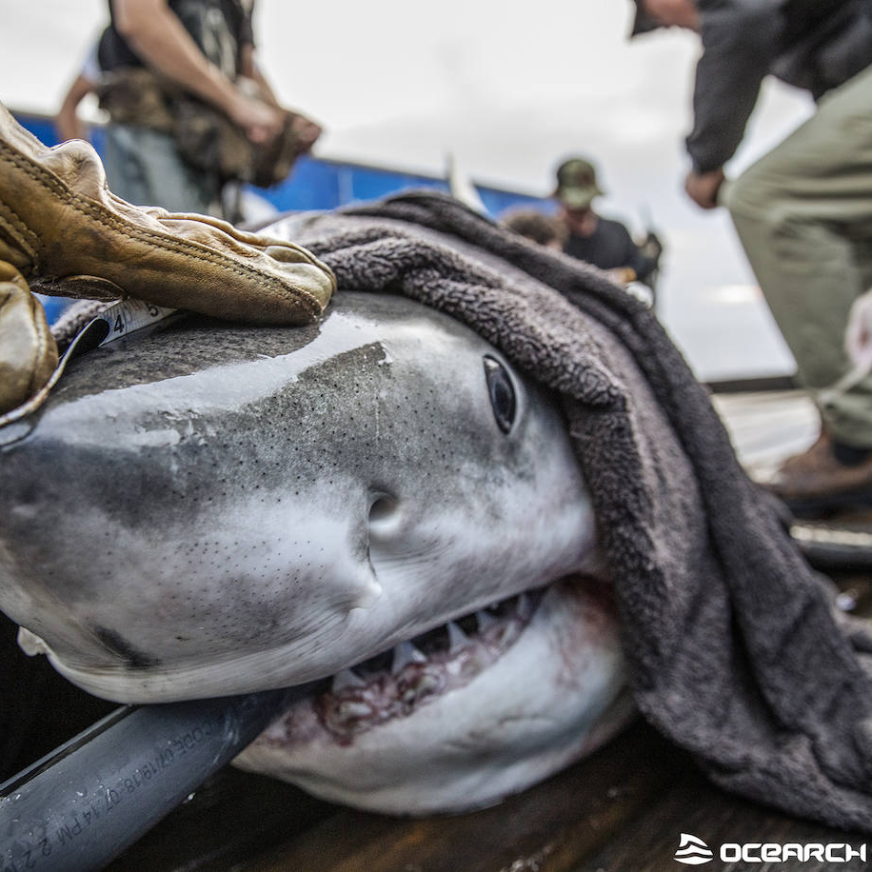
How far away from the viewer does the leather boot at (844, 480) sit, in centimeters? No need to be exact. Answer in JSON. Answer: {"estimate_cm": 172}
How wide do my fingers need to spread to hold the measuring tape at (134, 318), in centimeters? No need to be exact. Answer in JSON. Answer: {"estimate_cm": 2}
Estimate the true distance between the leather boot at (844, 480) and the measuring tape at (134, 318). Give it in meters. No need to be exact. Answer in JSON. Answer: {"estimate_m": 1.69}
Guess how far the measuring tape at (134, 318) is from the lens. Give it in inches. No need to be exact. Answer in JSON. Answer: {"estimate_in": 17}
